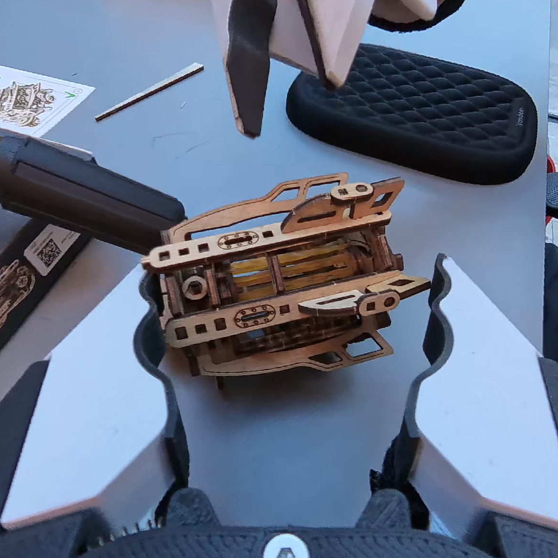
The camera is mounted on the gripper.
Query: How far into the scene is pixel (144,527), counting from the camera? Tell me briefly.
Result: That's 77 millimeters.
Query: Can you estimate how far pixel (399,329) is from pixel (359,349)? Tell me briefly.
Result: Just about 25 millimeters.
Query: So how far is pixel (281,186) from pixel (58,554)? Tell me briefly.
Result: Best guess: 130 millimeters.
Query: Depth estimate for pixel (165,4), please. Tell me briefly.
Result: Approximately 409 millimeters.
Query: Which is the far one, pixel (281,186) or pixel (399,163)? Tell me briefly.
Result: Pixel (399,163) is the farther one.
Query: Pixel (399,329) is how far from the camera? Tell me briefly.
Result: It's roughly 195 millimeters from the lens.
